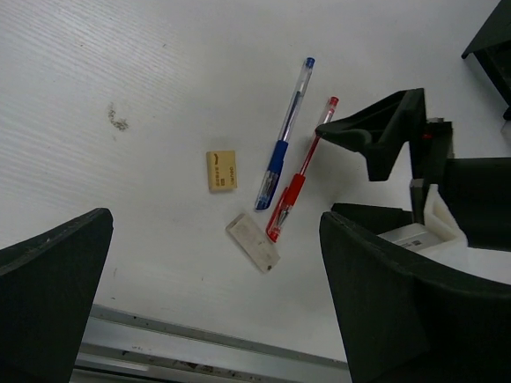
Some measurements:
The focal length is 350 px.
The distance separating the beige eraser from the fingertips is 14 cm.
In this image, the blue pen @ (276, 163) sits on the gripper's right.
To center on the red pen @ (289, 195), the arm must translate right.
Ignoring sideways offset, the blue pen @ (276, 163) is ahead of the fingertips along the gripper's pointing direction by 12 cm.
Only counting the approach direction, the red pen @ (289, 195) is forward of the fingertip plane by 10 cm.
